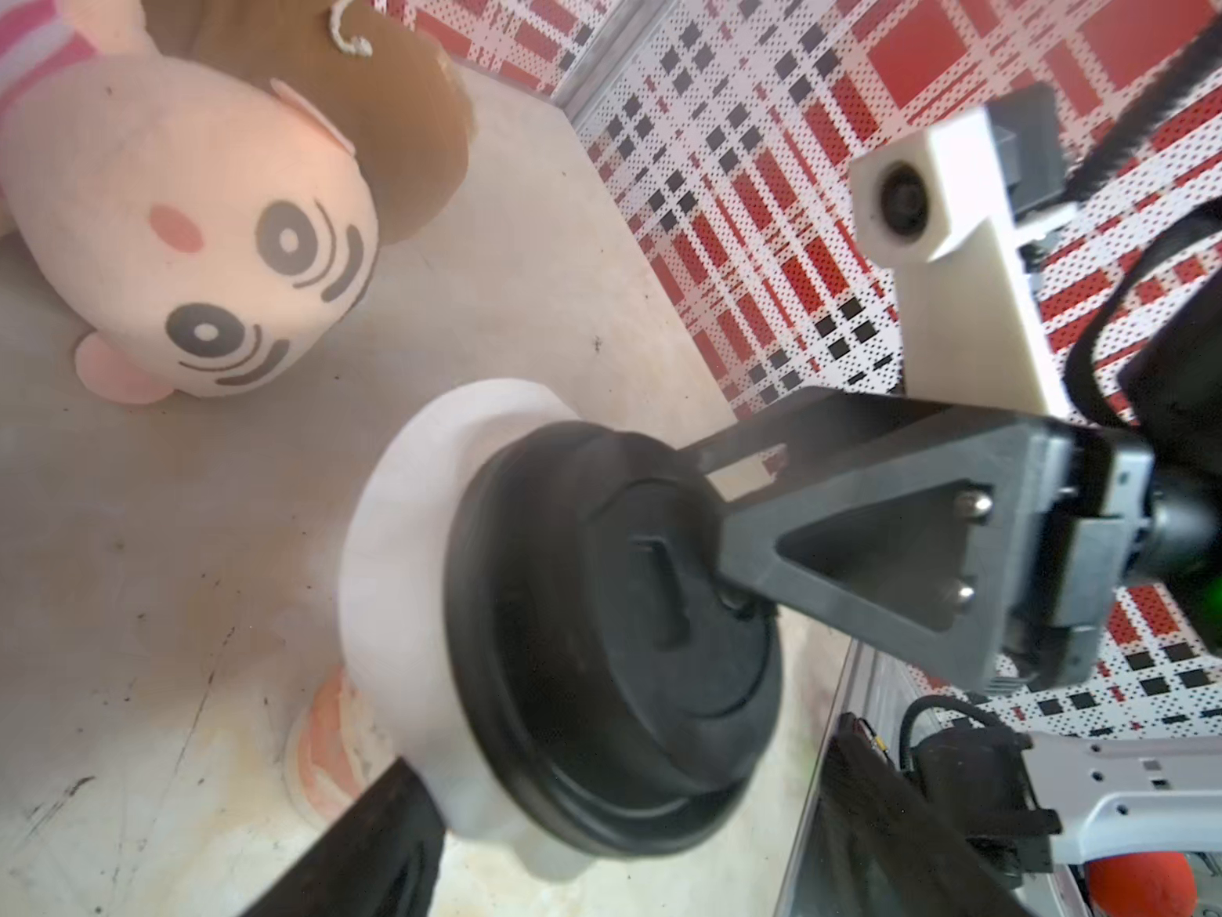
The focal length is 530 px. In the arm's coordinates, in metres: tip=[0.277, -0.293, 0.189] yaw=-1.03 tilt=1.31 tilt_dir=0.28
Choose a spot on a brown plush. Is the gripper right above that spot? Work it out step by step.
Brown plush: pixel (394, 99)
Going straight down, the gripper lands at: (295, 867)
Gap right in the image ≈ -0.104 m, after correcting for the viewing angle (in raw pixels, the point is right of the landing spot)
Gap up in the image ≈ 0.284 m
Image right, in the arm's axes = (cos(yaw), sin(yaw)) = (cos(-1.03), sin(-1.03)) = (0.515, -0.857)
Image up, in the arm's axes = (-sin(yaw), cos(yaw)) = (0.857, 0.515)
Move = gap right * image right + gap up * image up = -0.104 * (0.515, -0.857) + 0.284 * (0.857, 0.515) = (0.190, 0.235) m
Target = tip + move = (0.277, -0.293) + (0.190, 0.235) = (0.467, -0.058) m
Length of the move = sqrt(0.190^2 + 0.235^2) = 0.302 m
Lined up (within 0.02 m)? 0.302 >= 0.02, so no
